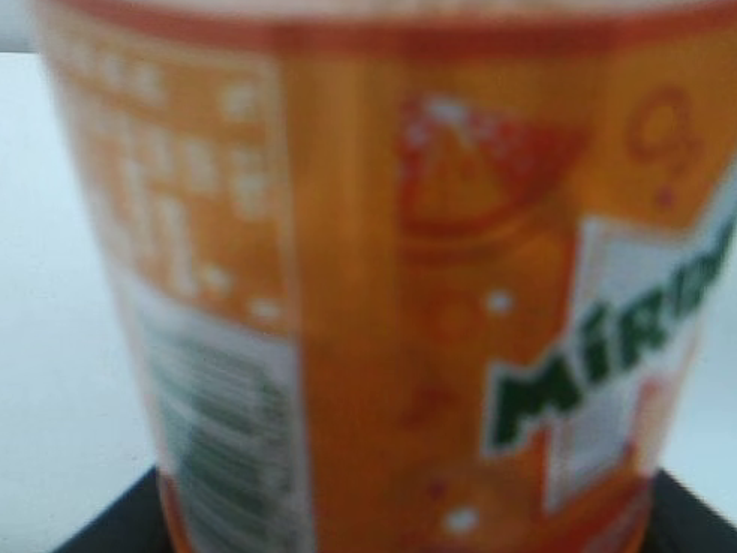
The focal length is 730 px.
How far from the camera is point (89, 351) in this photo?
27.8 cm

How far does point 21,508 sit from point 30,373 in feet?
0.198

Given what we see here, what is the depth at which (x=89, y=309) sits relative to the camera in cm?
29.9

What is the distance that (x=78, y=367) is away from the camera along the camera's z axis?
10.66 inches

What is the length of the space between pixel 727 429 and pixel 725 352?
0.036m

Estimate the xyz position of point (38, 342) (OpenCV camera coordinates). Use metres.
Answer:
(-0.124, 0.025, 0.283)

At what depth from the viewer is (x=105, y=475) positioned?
0.231 meters

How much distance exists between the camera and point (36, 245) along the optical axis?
0.336 metres

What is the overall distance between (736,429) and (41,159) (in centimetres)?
35.4

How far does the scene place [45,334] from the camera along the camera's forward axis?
0.940 feet

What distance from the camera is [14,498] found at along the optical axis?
226mm

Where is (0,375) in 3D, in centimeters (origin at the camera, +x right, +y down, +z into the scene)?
(-13.1, 3.5, 27.0)

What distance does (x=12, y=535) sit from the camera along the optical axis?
0.706 ft

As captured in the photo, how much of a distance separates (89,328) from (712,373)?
22.8cm

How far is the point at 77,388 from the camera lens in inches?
10.33

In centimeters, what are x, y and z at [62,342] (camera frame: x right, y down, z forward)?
(-11.5, 2.5, 28.2)
